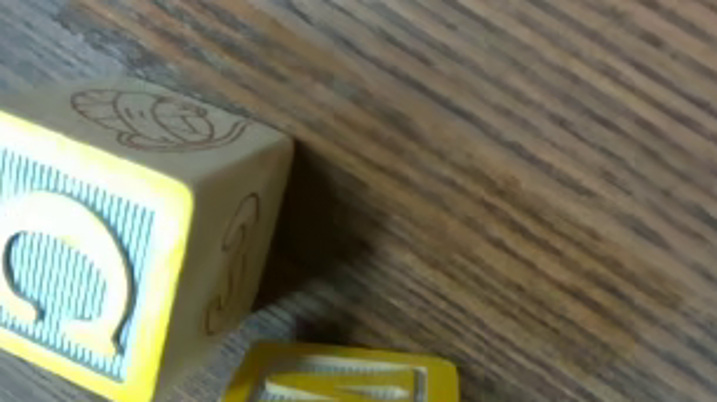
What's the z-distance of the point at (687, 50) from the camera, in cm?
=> 8.9 cm
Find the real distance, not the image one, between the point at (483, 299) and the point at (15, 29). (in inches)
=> 3.1 in
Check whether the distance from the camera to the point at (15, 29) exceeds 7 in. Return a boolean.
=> false
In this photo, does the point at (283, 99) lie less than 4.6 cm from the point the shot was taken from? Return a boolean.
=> false
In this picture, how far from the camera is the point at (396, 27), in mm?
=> 97 mm
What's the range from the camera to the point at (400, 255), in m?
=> 0.105 m
